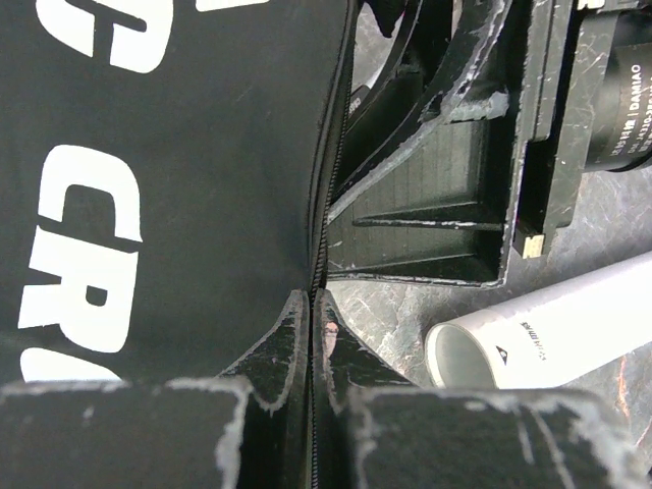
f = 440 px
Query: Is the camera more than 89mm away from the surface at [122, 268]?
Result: Yes.
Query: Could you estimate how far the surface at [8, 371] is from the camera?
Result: 20.8cm.
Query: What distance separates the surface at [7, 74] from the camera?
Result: 19.8cm.
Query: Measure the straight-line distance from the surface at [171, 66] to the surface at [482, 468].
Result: 22.2cm.
